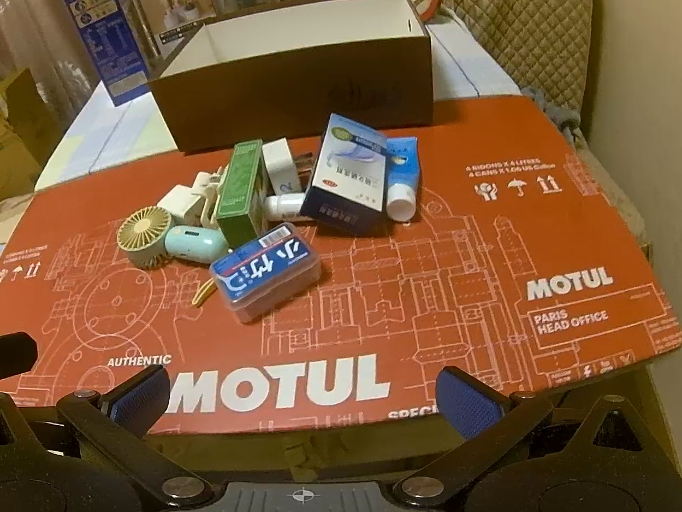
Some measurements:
(1) Turned upside down by a half turn, would the image show the yellow mini fan in its right half? Format: JSON
Solution: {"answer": "yes"}
(2) If the goal is to get the light-blue case @ (195, 243) farther from the photo's vertical midline, should I tap its right or left side? Format: JSON
Solution: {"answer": "right"}
(3) A cursor meant for the tube was placed on the yellow mini fan by mistake. Which direction, as seen in this photo, corrects it: right or left? Format: JSON
Solution: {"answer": "right"}
